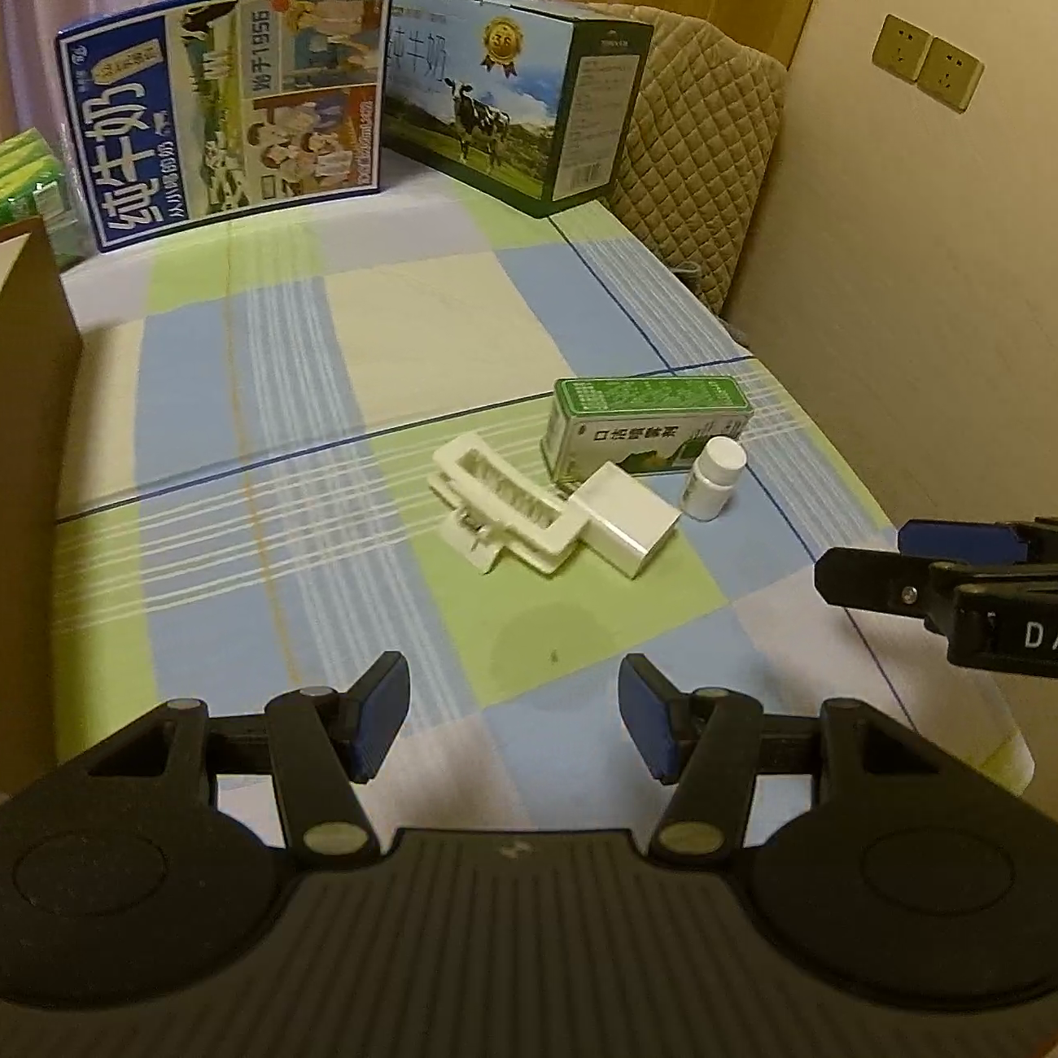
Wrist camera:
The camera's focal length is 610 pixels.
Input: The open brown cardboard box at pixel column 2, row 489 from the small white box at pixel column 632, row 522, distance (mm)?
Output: Going straight from the open brown cardboard box at pixel column 2, row 489 to the small white box at pixel column 632, row 522 covers 326 mm.
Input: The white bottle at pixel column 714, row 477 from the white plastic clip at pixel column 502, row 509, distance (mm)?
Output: Going straight from the white bottle at pixel column 714, row 477 to the white plastic clip at pixel column 502, row 509 covers 118 mm.
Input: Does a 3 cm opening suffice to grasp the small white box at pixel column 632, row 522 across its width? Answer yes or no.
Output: No
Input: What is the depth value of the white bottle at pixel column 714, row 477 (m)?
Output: The camera sees the white bottle at pixel column 714, row 477 at a depth of 0.321 m.
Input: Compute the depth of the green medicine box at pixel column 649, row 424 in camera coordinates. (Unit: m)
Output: Along the camera's viewing axis, the green medicine box at pixel column 649, row 424 is 0.324 m out.
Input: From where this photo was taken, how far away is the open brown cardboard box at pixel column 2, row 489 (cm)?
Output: The camera is separated from the open brown cardboard box at pixel column 2, row 489 by 21.6 cm.
